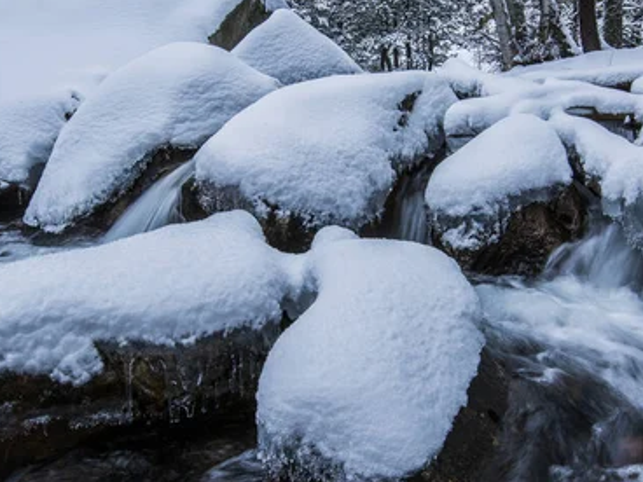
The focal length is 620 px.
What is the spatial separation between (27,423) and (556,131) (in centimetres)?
419

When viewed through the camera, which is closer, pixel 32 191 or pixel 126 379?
pixel 126 379

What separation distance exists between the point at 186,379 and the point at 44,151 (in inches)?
166

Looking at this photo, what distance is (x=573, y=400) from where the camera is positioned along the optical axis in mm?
3240

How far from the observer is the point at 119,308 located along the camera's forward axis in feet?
9.79

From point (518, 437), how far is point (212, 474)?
144cm

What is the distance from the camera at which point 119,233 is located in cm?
537

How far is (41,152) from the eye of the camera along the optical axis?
20.7 feet

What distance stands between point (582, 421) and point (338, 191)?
2227mm

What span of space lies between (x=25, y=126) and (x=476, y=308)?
5224 millimetres

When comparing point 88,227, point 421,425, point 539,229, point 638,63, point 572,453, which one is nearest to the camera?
point 421,425

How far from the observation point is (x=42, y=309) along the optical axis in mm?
2927

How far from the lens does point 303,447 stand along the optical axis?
240 cm

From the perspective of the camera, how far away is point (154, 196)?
213 inches

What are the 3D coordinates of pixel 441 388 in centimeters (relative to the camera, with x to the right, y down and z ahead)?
(49, 60, 252)

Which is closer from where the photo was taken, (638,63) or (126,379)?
(126,379)

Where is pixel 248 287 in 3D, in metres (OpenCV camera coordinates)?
(-0.36, 0.23, 3.18)

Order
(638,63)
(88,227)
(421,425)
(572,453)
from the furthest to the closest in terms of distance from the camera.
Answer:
(638,63) → (88,227) → (572,453) → (421,425)

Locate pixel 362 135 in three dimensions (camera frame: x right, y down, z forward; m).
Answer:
(0.33, -0.83, 4.80)

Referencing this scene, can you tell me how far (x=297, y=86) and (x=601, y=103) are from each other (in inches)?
108

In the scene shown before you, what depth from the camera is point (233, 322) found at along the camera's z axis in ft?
10.1

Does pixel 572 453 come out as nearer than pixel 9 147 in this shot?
Yes

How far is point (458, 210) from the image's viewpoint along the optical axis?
4342 millimetres
